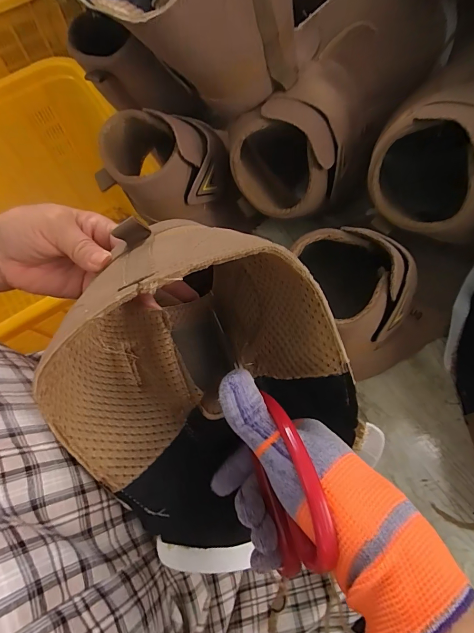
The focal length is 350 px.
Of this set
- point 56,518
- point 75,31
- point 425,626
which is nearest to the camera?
point 425,626

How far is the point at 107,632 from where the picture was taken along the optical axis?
0.16 m

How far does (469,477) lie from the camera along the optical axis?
13.37 inches

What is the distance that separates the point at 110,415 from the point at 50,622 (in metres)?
0.10

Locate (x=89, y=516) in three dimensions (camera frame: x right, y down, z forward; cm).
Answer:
(-8.5, 11.5, 20.2)

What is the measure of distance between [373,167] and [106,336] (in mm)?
266

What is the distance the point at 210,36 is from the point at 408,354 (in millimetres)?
342

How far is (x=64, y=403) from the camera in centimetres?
20.4

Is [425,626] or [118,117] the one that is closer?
[425,626]

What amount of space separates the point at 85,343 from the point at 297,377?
0.14 meters

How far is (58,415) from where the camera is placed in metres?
0.20

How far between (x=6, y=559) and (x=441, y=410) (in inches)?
14.64

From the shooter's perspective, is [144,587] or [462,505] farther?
[462,505]

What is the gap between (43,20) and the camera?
912 millimetres

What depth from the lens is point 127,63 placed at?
0.36 meters

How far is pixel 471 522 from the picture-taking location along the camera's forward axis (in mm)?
325

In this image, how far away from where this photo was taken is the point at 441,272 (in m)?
0.37

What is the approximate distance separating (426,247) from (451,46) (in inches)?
7.94

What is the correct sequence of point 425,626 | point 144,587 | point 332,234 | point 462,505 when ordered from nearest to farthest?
1. point 425,626
2. point 144,587
3. point 332,234
4. point 462,505

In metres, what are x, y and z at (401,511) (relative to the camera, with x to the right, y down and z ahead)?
(0.073, 0.087, 0.156)

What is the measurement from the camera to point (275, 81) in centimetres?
31.8

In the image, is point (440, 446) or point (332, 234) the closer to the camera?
point (332, 234)

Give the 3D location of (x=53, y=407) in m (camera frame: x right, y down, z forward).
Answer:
(-0.102, 0.050, 0.194)
